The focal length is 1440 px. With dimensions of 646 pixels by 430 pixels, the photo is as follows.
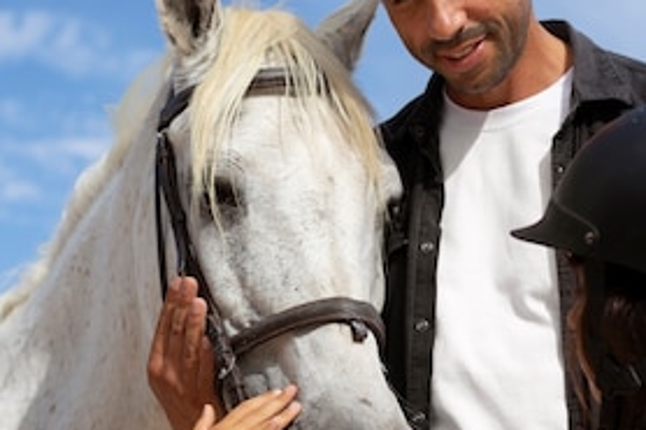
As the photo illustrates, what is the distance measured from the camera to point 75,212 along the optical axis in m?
3.82

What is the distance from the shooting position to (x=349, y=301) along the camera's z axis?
2812 mm

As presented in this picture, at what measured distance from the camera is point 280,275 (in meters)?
2.86

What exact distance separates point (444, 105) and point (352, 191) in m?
0.47

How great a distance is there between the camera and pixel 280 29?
328cm

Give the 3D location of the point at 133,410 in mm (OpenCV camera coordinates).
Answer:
(-432, 446, 3264)

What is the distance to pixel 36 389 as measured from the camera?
352 centimetres

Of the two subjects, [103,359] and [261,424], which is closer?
[261,424]

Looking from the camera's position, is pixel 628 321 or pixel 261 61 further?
pixel 261 61

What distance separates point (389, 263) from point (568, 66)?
614 mm

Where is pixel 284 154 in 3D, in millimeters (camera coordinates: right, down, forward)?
(-80, -125, 2981)

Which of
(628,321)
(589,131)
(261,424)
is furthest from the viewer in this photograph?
(589,131)

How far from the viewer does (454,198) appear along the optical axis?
3185 mm

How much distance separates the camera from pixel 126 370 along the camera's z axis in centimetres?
330

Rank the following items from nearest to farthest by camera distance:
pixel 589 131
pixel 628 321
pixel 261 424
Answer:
pixel 628 321 < pixel 261 424 < pixel 589 131

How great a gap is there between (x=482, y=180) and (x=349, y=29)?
0.59m

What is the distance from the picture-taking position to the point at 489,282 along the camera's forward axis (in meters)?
3.09

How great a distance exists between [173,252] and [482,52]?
792 millimetres

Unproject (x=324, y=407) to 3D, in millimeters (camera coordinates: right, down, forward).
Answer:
(2, 362, 2710)

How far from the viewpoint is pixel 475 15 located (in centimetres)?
309

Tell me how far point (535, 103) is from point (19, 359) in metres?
1.43

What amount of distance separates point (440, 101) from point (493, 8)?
0.32 meters

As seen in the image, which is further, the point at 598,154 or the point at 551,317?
the point at 551,317
